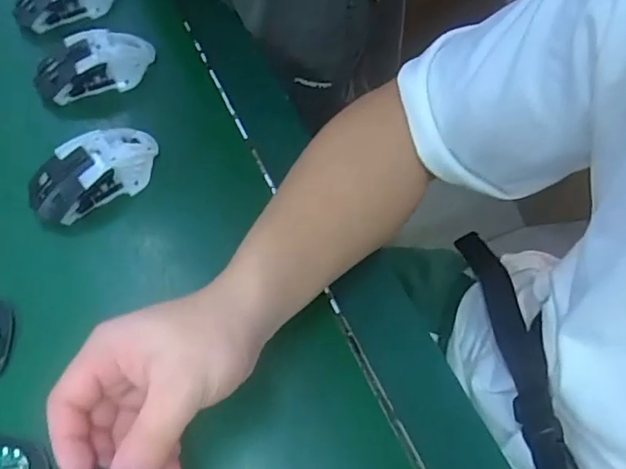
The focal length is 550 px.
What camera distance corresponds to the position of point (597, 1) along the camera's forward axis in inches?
11.13

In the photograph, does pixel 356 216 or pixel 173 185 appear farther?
pixel 173 185

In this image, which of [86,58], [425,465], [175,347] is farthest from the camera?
[86,58]

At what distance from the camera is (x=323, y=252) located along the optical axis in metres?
0.358

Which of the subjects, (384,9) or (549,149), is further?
(384,9)

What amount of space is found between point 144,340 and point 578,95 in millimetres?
261

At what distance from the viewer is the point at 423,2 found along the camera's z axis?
4.092 feet

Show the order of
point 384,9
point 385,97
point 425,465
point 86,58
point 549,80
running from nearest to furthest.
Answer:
1. point 549,80
2. point 425,465
3. point 385,97
4. point 86,58
5. point 384,9

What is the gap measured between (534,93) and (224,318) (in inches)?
8.41

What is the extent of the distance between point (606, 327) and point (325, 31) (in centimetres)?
37.4

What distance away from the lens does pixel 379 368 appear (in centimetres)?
39.5

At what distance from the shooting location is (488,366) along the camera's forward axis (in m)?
0.467

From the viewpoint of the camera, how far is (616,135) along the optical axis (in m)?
0.298

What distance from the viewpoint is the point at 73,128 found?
515 millimetres

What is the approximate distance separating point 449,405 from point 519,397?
0.076 metres

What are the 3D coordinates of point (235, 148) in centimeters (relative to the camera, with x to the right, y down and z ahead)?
(-9.1, -9.7, 61.9)

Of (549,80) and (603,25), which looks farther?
(549,80)

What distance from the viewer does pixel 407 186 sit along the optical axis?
0.399 metres

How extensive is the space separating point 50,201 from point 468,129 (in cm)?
31.8

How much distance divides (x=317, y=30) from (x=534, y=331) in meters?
0.339

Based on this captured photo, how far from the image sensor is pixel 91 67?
19.12 inches

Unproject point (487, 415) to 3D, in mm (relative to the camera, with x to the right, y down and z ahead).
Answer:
(132, 141, 444)

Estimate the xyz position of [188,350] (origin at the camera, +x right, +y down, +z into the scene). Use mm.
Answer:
(-64, 59, 270)
